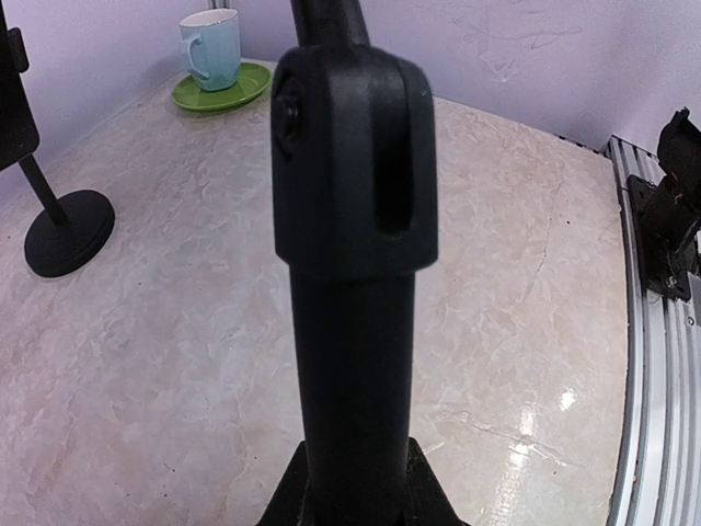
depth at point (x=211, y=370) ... 0.260 metres.
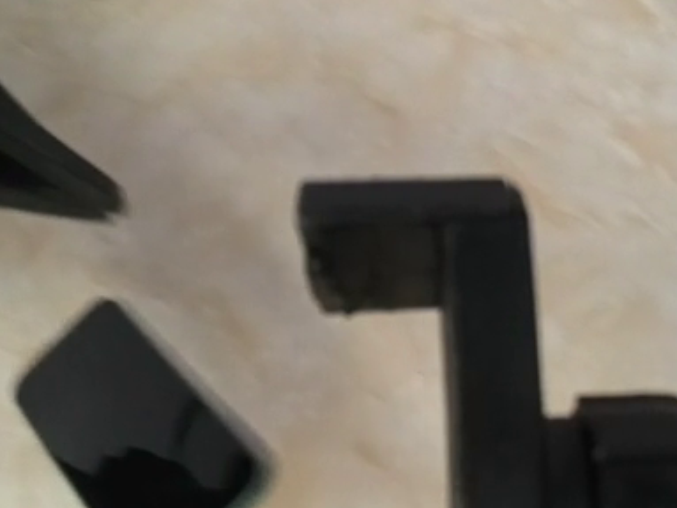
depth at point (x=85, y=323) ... 0.442 metres.
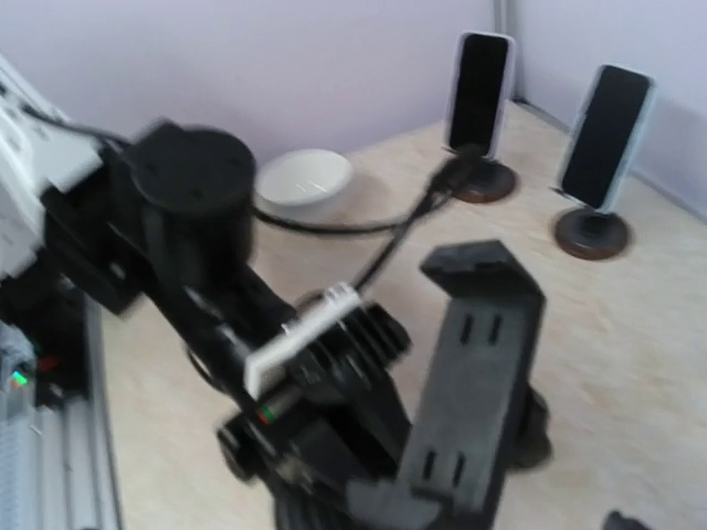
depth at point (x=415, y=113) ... 0.915 metres.
